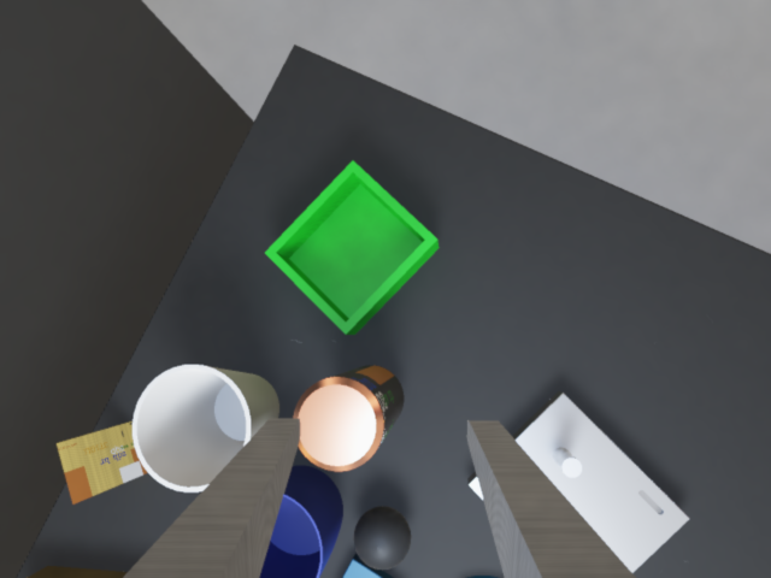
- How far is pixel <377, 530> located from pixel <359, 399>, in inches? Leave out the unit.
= 6
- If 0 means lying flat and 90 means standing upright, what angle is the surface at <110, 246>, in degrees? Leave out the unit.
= 90
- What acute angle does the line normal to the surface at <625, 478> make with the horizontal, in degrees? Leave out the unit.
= 90
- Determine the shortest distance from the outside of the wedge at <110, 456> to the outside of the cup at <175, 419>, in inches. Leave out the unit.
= 3
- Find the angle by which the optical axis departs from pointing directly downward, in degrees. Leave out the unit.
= 9
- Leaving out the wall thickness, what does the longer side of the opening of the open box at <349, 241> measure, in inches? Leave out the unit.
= 3
